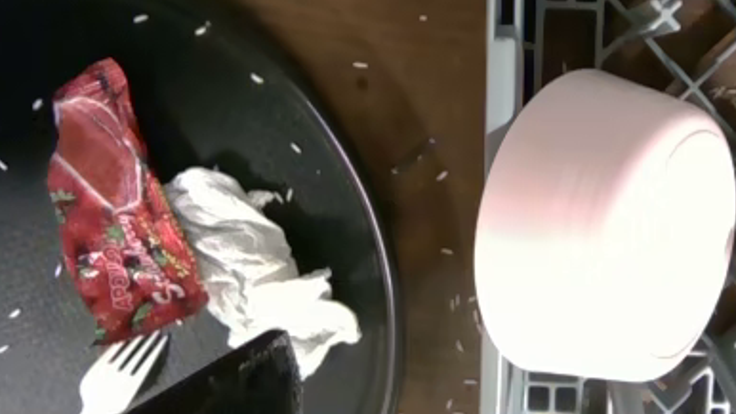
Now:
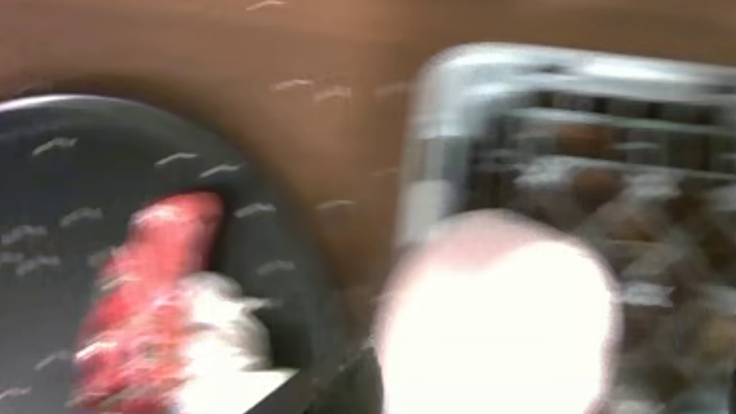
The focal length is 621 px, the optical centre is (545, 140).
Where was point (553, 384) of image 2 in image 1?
[688, 293]
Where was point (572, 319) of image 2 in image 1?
[707, 210]
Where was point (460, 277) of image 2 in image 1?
[572, 177]
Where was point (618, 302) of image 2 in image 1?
[731, 167]
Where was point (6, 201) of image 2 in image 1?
out of view
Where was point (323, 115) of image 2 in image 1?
out of view
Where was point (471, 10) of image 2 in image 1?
out of view
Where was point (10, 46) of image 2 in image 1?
out of view
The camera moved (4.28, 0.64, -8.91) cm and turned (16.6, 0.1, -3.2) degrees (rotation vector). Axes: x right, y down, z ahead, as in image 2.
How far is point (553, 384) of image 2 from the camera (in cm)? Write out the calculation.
Match in image 1: (688, 293)
Lens distortion: small
With the camera's turn undone = (688, 293) rotated by (-16.6, -0.1, 3.2) degrees = (690, 514)
Parallax in x = 690 - 553 = 137 px
Pixels from centre = 690 - 545 = 145 px
Depth = (focal length * move right - pixels from centre * move ahead) / parallax = (621 * 4.28 - 145 * (-8.91)) / 137 = (2657.88 - (-1291.95)) / 137 = 3949.83 / 137 = 28.8 cm
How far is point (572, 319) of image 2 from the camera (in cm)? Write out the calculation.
Match in image 1: (707, 210)
Lens distortion: small
With the camera's turn undone = (707, 210) rotated by (-16.6, -0.1, 3.2) degrees = (709, 414)
Parallax in x = 709 - 572 = 137 px
Pixels from centre = 709 - 545 = 164 px
Depth = (focal length * move right - pixels from centre * move ahead) / parallax = (621 * 4.28 - 164 * (-8.91)) / 137 = (2657.88 - (-1461.24)) / 137 = 4119.12 / 137 = 30.1 cm
